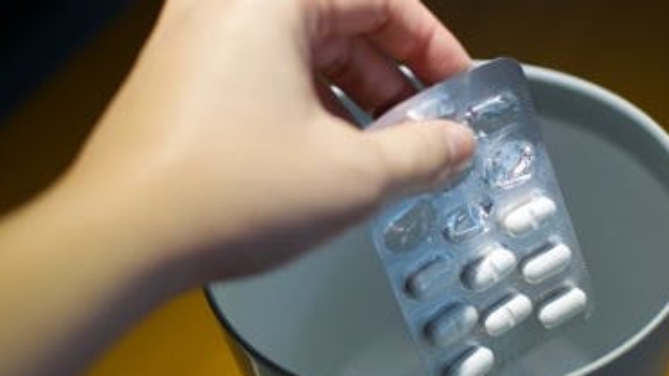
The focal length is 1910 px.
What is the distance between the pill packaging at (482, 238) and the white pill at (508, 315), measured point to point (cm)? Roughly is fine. Roughly 3 cm
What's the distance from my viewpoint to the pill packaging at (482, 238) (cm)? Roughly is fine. Roughly 59 cm
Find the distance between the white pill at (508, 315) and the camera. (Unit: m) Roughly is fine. Roughly 0.61 m
